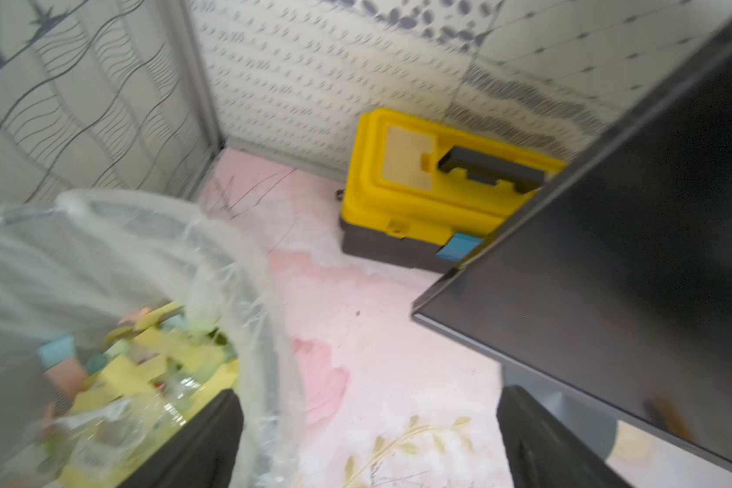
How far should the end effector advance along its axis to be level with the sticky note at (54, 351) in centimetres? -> 12.5 centimeters
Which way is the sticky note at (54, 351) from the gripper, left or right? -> left
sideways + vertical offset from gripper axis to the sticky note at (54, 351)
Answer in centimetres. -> 27.7 centimeters left, 11.1 centimeters down
